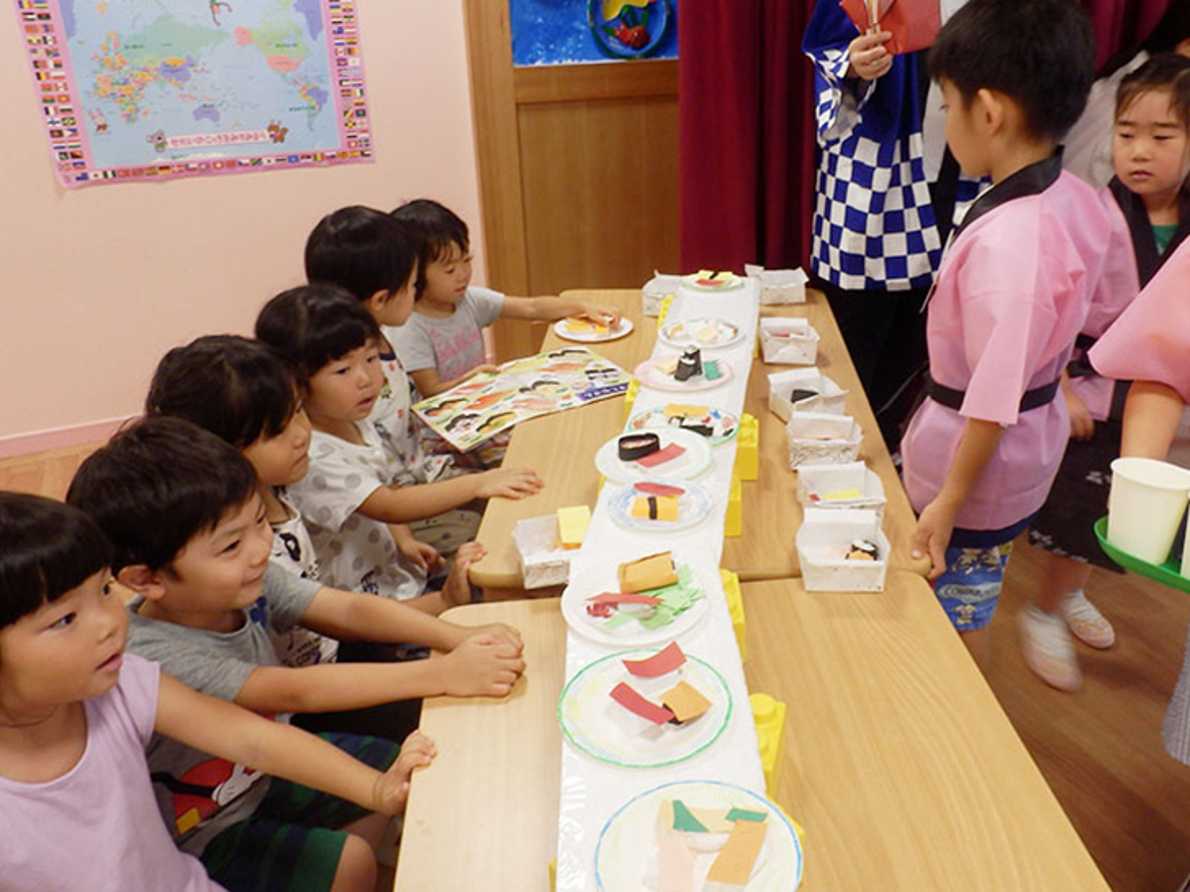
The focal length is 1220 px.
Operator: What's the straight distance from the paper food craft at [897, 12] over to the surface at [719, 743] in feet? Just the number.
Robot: 5
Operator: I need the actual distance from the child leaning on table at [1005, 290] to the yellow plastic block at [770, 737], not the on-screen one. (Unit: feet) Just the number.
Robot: 2
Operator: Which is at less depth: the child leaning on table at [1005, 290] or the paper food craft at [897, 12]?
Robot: child leaning on table
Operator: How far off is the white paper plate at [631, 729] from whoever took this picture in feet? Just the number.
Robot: 4
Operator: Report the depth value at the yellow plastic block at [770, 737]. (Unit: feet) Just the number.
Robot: 4
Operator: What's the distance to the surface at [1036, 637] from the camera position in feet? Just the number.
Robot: 8
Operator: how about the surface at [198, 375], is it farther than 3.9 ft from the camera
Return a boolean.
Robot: true
